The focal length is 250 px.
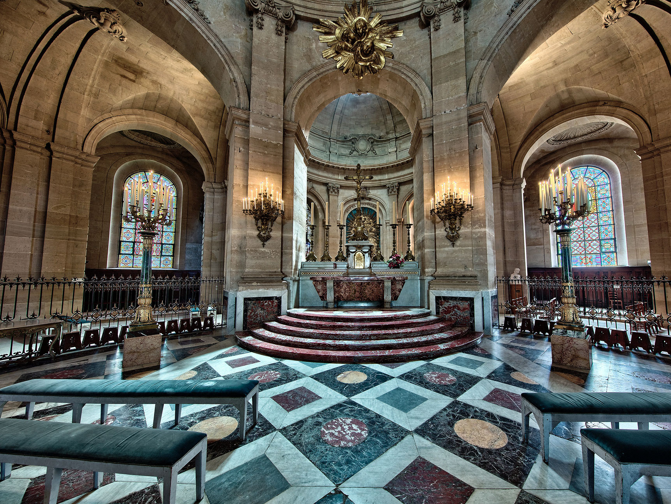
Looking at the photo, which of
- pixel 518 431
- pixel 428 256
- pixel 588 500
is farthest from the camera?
pixel 428 256

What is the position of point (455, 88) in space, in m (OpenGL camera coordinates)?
(3.07, 4.06, -6.14)

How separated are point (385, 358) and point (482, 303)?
9.41 feet

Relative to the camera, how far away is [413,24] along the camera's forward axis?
6.97 metres

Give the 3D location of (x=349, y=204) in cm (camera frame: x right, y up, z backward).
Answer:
(95, 255, -1396)

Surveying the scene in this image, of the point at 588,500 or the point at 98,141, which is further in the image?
the point at 98,141

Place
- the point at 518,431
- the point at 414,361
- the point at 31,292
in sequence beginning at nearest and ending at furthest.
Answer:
1. the point at 518,431
2. the point at 414,361
3. the point at 31,292

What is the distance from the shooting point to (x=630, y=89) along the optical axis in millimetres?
7088

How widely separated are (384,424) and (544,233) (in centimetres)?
1440

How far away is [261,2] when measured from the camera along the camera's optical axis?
6.86m

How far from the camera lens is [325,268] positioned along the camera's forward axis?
24.9 feet

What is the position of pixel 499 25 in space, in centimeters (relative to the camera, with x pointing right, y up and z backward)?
(398, 538, -579)

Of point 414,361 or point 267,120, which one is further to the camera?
point 267,120

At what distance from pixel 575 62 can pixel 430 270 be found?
8.55 meters

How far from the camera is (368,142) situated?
14096 millimetres

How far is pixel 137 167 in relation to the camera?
13618 millimetres

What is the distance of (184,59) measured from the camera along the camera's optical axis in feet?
28.2

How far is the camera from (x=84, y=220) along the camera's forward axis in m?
8.45

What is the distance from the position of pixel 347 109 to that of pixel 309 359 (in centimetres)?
1383

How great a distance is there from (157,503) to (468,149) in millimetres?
7256

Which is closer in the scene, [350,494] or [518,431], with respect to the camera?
[350,494]

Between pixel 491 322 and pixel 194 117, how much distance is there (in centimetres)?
1182

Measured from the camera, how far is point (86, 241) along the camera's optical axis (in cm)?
839
